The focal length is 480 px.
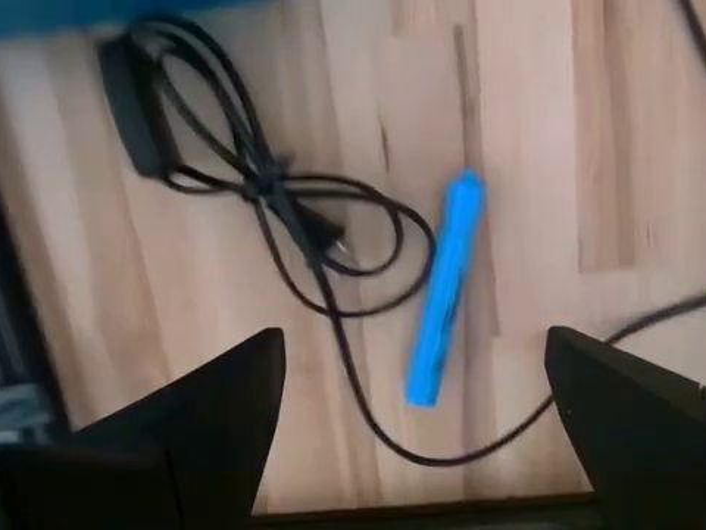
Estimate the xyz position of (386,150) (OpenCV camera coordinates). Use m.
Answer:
(0.017, -0.056, 0.233)

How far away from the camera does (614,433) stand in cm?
7.9

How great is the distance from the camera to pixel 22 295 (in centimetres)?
26.5

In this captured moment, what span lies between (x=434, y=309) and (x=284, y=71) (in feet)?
0.447

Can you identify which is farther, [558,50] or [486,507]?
[486,507]

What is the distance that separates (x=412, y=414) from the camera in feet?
0.869

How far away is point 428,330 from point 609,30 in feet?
0.537

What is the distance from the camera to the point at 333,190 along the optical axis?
0.780ft

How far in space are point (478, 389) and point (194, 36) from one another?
0.743ft

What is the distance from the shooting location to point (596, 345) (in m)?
0.092

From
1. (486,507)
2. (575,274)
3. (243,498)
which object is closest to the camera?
(243,498)

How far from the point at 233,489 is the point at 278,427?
208 millimetres

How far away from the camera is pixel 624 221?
0.230m

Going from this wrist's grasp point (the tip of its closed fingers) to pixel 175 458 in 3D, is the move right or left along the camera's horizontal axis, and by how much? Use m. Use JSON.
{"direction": "left", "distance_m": 0.038}

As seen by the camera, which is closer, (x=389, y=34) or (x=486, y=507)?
(x=389, y=34)

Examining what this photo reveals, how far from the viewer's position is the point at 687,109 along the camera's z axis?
0.215m

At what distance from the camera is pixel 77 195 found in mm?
255

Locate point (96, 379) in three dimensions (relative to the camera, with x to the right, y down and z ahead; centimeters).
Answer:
(-14.7, 6.6, 28.0)

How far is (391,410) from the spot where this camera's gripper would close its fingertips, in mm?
168

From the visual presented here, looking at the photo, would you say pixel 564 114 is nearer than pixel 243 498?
No

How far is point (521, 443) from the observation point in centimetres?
26.3

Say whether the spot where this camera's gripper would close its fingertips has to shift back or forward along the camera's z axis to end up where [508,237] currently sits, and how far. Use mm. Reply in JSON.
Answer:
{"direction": "forward", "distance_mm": 129}

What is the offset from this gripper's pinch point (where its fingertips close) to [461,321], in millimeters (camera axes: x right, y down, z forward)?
(42, 10, 141)

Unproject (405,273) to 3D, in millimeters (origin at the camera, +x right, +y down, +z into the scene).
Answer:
(27, 4, 245)

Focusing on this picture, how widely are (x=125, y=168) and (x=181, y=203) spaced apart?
0.033 meters

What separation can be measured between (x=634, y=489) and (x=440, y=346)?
0.166 metres

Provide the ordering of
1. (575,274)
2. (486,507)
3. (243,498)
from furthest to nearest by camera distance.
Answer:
(486,507) > (575,274) > (243,498)
